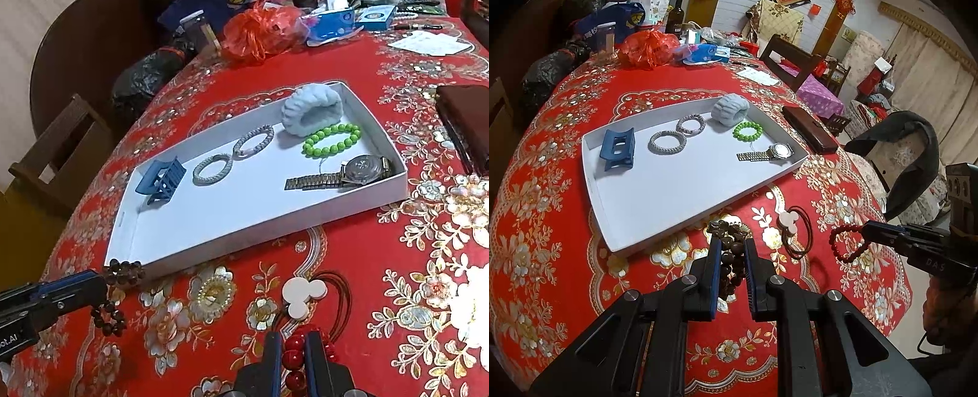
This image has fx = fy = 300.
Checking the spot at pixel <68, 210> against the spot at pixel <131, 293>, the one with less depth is the spot at pixel <131, 293>.
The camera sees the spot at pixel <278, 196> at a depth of thirty-one centimetres.
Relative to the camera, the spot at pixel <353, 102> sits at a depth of thirty-five centimetres.
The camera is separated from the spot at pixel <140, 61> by ninety-nine centimetres.
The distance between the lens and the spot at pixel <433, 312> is seventeen centimetres.
